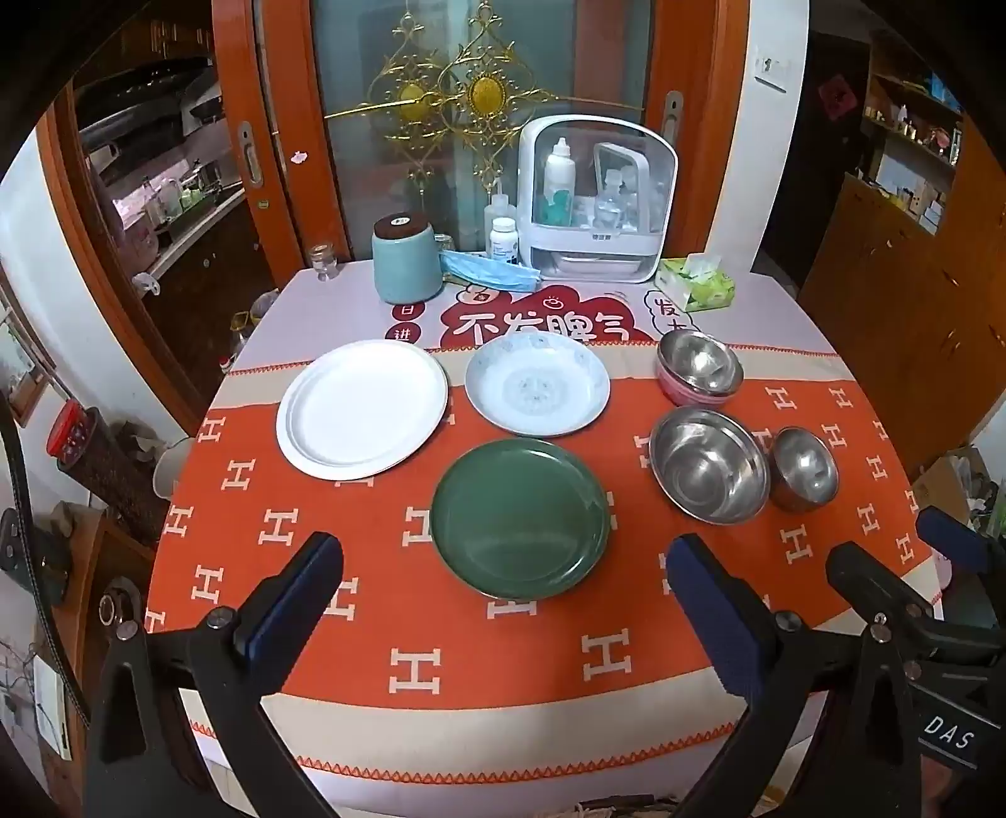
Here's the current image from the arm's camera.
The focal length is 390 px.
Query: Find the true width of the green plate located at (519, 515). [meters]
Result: The real-world width of the green plate located at (519, 515) is close to 0.176 meters.
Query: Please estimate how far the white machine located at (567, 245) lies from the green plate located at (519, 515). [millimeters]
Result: Going straight from the white machine located at (567, 245) to the green plate located at (519, 515) covers 449 millimeters.
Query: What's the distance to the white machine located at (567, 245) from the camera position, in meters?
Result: The depth of the white machine located at (567, 245) is 0.587 meters.
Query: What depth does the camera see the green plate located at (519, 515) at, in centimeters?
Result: Seen from the camera, the green plate located at (519, 515) lies at a depth of 38.5 centimeters.
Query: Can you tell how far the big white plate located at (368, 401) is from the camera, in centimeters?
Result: From where the picture was taken, the big white plate located at (368, 401) is about 48.3 centimeters away.
